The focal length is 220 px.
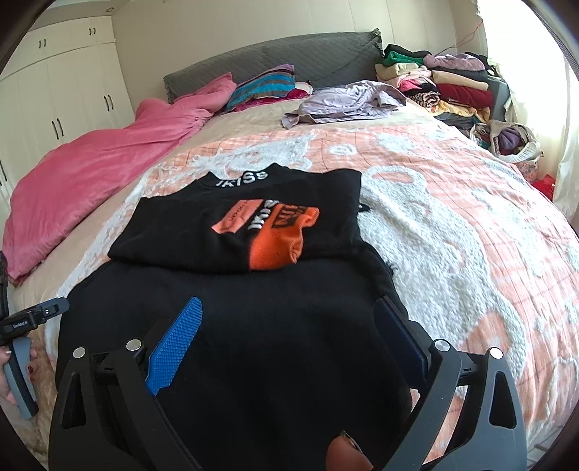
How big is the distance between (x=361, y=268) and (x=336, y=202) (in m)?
0.106

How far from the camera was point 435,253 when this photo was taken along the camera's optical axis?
185 millimetres

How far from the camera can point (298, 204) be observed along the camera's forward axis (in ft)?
0.937

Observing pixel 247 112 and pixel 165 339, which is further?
pixel 247 112

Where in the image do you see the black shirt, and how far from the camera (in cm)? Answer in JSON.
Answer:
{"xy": [253, 326], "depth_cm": 15.4}

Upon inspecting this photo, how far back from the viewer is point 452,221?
0.214 metres

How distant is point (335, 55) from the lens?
1.426 metres

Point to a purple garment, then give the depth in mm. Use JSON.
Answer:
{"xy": [344, 101], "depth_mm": 704}

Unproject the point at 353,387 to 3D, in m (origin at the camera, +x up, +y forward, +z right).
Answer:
(-0.095, 0.114, 0.042)

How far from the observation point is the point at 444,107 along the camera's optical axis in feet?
3.477

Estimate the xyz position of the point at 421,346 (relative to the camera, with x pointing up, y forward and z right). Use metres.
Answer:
(-0.041, 0.066, 0.051)

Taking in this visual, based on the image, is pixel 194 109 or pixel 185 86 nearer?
pixel 194 109

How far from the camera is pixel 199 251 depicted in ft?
0.766

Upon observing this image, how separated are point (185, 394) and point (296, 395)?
88 mm

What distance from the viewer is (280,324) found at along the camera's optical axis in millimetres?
151

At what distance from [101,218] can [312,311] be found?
65.3 centimetres

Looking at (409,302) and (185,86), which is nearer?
(409,302)

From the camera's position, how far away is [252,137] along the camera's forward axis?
625mm

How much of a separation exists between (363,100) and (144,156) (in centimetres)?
91.5
